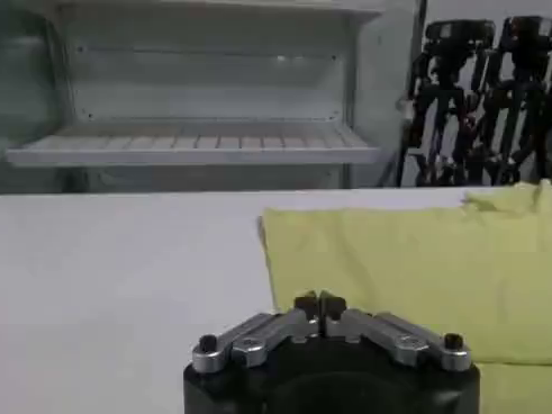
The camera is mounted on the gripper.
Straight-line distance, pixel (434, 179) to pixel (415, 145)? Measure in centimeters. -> 14.8 cm
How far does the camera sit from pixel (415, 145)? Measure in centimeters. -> 118.0 cm
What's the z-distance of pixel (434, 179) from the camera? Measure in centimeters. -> 109.2 cm
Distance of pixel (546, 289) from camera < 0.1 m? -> nope
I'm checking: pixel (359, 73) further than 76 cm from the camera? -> yep
